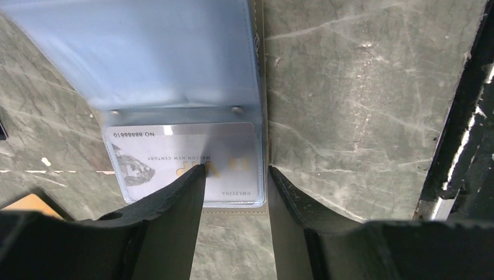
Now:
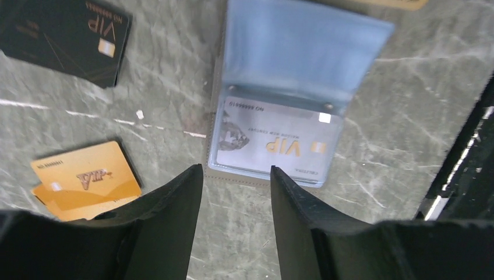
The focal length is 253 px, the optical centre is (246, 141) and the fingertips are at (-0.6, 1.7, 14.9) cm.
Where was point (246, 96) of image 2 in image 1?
[129, 122]
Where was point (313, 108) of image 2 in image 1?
[215, 119]
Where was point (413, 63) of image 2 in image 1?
[345, 26]
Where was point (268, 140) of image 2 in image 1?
[176, 167]
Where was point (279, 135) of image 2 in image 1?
[186, 158]
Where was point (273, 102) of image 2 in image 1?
[161, 123]
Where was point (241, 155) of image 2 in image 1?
[154, 188]
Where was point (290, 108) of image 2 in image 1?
[184, 126]
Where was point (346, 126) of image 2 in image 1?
[277, 132]
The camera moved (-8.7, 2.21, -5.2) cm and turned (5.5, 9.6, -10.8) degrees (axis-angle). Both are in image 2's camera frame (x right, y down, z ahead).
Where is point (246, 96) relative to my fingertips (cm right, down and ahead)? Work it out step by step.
In image 1: (129, 122)
Lens distortion: small
Without the rotation = (129, 122) rotated by (-5.5, -9.6, 10.8) degrees = (78, 118)
Parallax in x = 78 - 246 = -168 px
Pixels from centre = 78 - 246 = -168 px
Depth = (focal length * move right - pixels from centre * move ahead) / parallax = (253 * (-8.7) - (-168) * (-5.2)) / (-168) = (-2201.1 - 873.6) / (-168) = -3074.7 / (-168) = 18.3 cm
Right of the camera = (x - centre x) * depth / focal length = (246 - 246) * 18.3 / 253 = 0.0 cm
Down from the camera = (y - centre y) * depth / focal length = (96 - 141) * 18.3 / 253 = -3.3 cm
Offset = (right, down, depth) - fingertips = (0.0, -3.3, 18.3) - (-0.6, 1.7, 14.9) = (0.6, -5.0, 3.4) cm
Is that point where the fingertips would close? no
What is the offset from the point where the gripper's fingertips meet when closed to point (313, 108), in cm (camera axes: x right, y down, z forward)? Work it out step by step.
In image 1: (215, 119)
Lens distortion: small
Without the rotation = (215, 119) rotated by (-5.5, -9.6, 10.8) degrees = (174, 133)
Parallax in x = 174 - 313 = -139 px
Pixels from centre = 174 - 246 = -72 px
Depth = (focal length * move right - pixels from centre * move ahead) / parallax = (253 * (-8.7) - (-72) * (-5.2)) / (-139) = (-2201.1 - 374.4) / (-139) = -2575.5 / (-139) = 18.5 cm
Right of the camera = (x - centre x) * depth / focal length = (313 - 246) * 18.5 / 253 = 4.9 cm
Down from the camera = (y - centre y) * depth / focal length = (108 - 141) * 18.5 / 253 = -2.4 cm
Offset = (right, down, depth) - fingertips = (4.9, -2.4, 18.5) - (-0.6, 1.7, 14.9) = (5.5, -4.1, 3.6) cm
Is that point where the fingertips would close? no
